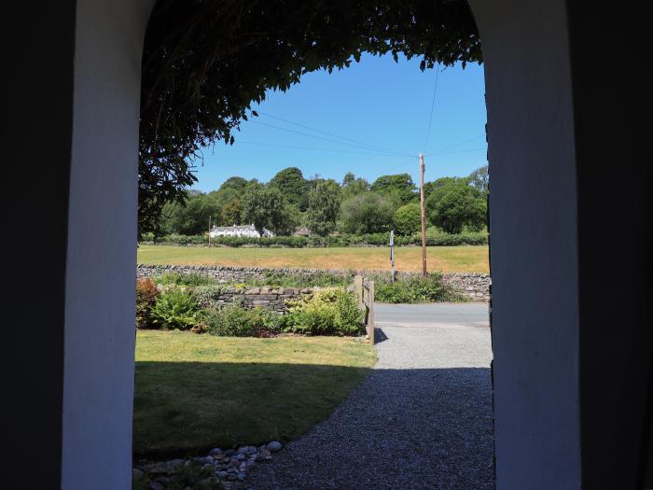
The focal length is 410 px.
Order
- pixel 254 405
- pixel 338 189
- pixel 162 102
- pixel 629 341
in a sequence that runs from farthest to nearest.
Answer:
pixel 338 189 > pixel 254 405 > pixel 162 102 > pixel 629 341

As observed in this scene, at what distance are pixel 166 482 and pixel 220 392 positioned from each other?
2328mm

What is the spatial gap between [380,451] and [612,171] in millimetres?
3227

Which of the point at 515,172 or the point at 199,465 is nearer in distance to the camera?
the point at 515,172

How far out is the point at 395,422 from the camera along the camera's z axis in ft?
14.5

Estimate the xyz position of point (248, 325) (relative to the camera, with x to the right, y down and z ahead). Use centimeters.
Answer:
(-184, 190, 966)

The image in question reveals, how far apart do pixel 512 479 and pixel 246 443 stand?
8.91 feet

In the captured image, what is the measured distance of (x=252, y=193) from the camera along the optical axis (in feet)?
186

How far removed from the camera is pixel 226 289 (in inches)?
434

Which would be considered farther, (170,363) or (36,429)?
(170,363)

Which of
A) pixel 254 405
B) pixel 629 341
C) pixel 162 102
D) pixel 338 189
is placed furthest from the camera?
pixel 338 189

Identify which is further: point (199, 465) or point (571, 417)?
point (199, 465)

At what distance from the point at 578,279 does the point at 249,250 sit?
3724cm

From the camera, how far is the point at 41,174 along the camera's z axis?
1194 millimetres

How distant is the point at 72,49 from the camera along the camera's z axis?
1.22 m

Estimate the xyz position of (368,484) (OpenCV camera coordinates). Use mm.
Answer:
(310, 1788, 3047)

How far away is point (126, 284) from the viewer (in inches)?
68.1

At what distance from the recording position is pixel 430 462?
345 centimetres

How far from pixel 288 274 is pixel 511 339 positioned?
18721 millimetres

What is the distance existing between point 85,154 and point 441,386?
5.57 meters

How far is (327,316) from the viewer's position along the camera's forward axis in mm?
9641

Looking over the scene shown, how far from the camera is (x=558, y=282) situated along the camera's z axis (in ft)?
4.20

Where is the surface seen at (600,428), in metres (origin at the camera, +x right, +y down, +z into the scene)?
(0.78, 0.52, 1.16)
